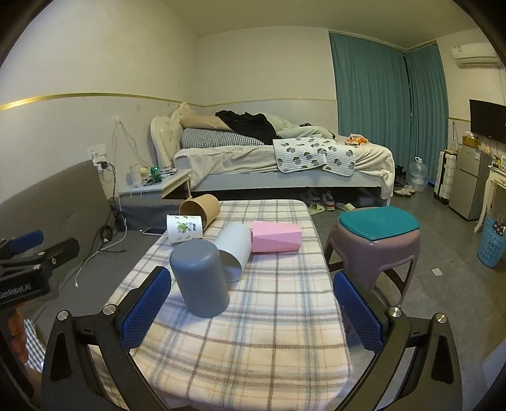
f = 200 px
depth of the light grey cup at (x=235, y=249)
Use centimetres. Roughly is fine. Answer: About 31 centimetres.
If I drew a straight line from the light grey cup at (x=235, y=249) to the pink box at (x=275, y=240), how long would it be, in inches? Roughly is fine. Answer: About 4 inches.
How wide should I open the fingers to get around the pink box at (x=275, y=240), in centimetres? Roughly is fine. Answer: About 6 centimetres.
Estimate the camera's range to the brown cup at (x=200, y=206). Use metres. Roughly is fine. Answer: About 0.49 metres.
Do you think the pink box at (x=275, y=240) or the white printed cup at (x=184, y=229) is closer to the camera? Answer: The pink box.
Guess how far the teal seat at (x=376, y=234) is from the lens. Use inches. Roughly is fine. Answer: About 19 inches.
